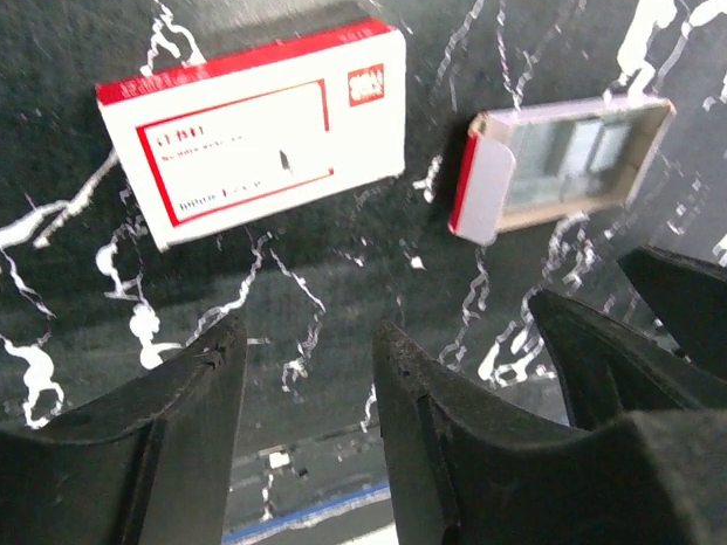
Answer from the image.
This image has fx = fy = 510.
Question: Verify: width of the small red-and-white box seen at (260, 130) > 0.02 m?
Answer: yes

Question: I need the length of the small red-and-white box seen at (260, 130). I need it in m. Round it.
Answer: 0.07

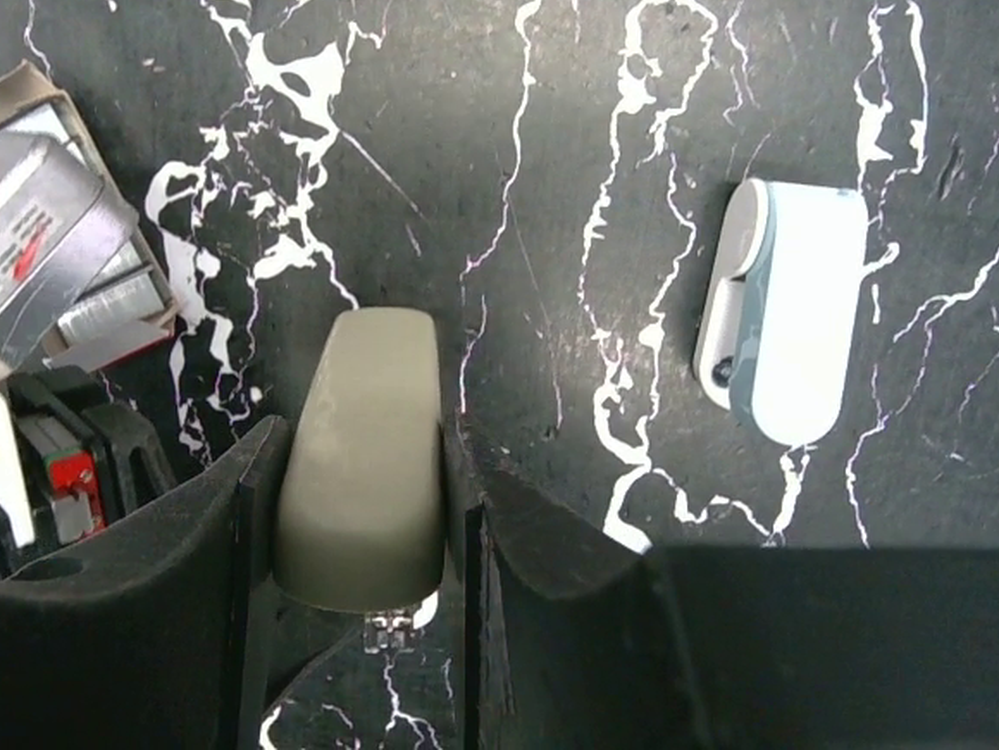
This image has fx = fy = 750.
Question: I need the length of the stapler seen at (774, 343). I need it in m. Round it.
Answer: 0.06

